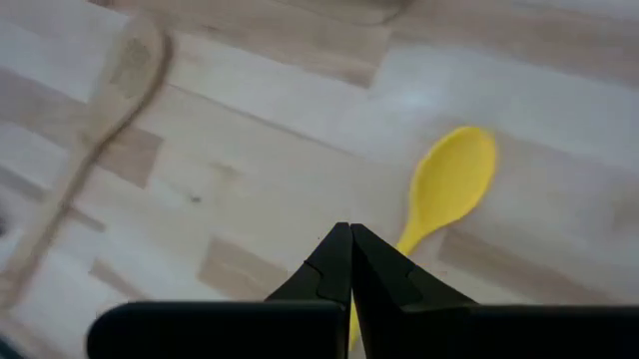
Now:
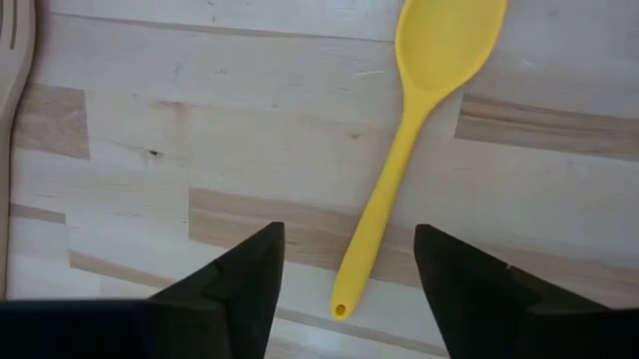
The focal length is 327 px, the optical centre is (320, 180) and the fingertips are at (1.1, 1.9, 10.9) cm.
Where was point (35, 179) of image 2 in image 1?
[98, 192]
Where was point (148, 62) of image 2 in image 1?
[219, 133]
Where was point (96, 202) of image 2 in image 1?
[135, 224]
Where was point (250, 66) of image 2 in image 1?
[293, 158]
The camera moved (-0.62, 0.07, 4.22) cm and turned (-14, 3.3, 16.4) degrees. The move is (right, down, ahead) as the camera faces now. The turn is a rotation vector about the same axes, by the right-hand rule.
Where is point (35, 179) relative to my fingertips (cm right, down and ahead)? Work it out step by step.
Match in image 1: (98, 192)
Lens distortion: small
With the camera's turn undone = (98, 192) rotated by (14, -3.3, -16.4) degrees = (72, 179)
Disparity in x = 72 - 35 = 37 px
Pixels from centre = 72 - 320 = -248 px
Depth = (focal length * move right - pixels from centre * move ahead) / disparity = (327 * (-0.62) - (-248) * 4.22) / 37 = (-202.74 - (-1046.56)) / 37 = 843.82 / 37 = 22.8 cm
Right of the camera ~ -20.1 cm
Down from the camera ~ -0.1 cm
From the fingertips = (right, down, depth) - fingertips = (-20.1, -0.1, 22.8) - (1.1, 1.9, 10.9) = (-21.2, -2.0, 11.9) cm
If I closed now, would that point be between the fingertips? no
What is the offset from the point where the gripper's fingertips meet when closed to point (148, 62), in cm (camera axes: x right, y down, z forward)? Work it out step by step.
Match in image 1: (219, 133)
Lens distortion: small
With the camera's turn undone = (219, 133) rotated by (14, -3.3, -16.4) degrees = (170, 83)
Disparity in x = 170 - 148 = 22 px
Pixels from centre = 170 - 320 = -150 px
Depth = (focal length * move right - pixels from centre * move ahead) / disparity = (327 * (-0.62) - (-150) * 4.22) / 22 = (-202.74 - (-633)) / 22 = 430.26 / 22 = 19.6 cm
Right of the camera ~ -10.5 cm
Down from the camera ~ -7.1 cm
From the fingertips = (right, down, depth) - fingertips = (-10.5, -7.1, 19.6) - (1.1, 1.9, 10.9) = (-11.6, -9.0, 8.7) cm
If I closed now, would that point be between the fingertips? no
